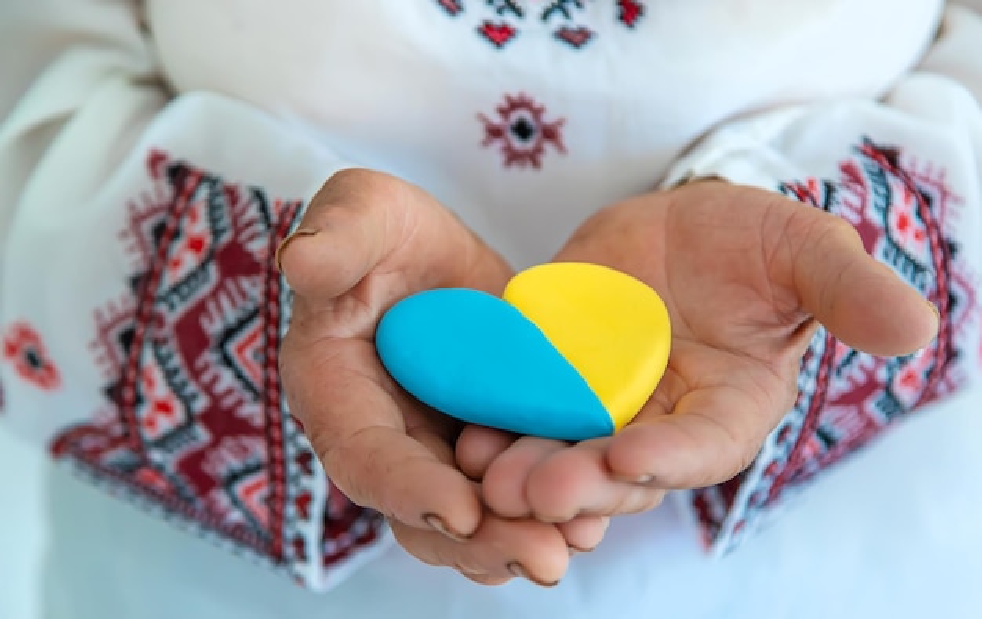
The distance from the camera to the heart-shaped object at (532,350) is 15.9 in.
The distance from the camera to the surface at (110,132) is 19.8 in.
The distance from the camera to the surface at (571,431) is 15.0 in.
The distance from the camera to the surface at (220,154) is 18.8 in.
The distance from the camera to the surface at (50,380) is 19.7 in.
